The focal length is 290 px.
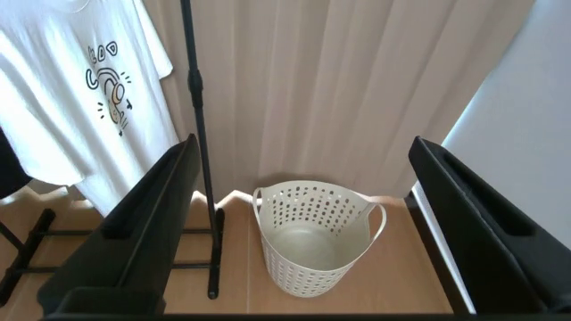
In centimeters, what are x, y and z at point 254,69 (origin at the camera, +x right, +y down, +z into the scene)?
(-10.1, -30.2, 94.5)

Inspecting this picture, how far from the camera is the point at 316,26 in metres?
0.85

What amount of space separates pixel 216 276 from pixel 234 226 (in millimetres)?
246

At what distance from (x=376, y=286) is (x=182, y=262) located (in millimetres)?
775

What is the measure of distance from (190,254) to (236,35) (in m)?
0.85

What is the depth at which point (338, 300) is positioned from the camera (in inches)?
42.41

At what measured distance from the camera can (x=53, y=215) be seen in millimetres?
1241

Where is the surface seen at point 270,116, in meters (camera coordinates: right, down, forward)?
(-0.054, -0.168, 1.073)

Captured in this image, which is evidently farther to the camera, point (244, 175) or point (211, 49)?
point (244, 175)

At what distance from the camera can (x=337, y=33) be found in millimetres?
874

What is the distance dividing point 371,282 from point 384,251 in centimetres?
17.1

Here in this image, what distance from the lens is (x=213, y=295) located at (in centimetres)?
105.3

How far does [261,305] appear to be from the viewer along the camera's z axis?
105.2 centimetres

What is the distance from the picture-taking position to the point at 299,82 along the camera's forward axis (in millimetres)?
980

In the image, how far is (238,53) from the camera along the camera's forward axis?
89.8 centimetres

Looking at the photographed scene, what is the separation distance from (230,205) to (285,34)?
2.688 ft

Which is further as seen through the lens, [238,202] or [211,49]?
[238,202]

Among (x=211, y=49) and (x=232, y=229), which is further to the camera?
(x=232, y=229)

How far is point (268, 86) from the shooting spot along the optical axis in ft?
3.26

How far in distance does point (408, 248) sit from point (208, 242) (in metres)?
0.88

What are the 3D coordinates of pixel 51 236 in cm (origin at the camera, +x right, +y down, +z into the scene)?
(-97.8, 31.6, 117.5)
